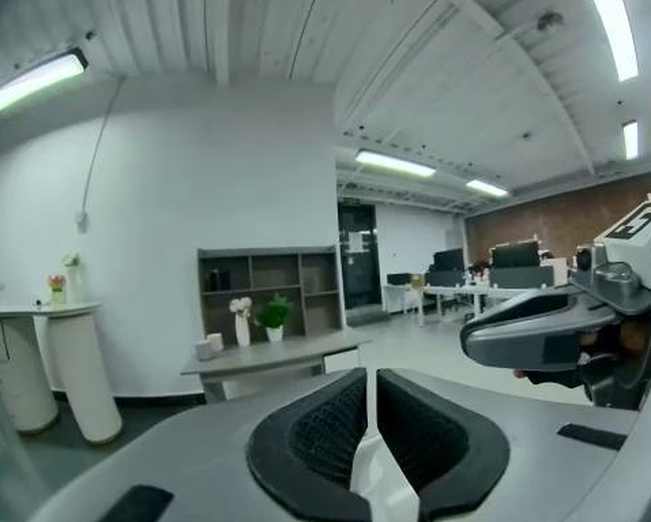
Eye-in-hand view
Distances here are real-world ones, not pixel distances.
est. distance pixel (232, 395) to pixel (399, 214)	4.62 m.
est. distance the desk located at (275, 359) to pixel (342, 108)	2.47 m.
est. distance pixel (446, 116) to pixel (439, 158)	1.06 m.
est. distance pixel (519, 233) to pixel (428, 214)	2.34 m.
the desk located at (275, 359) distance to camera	0.97 m.
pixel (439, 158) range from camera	2.88 m.
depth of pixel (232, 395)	1.21 m.
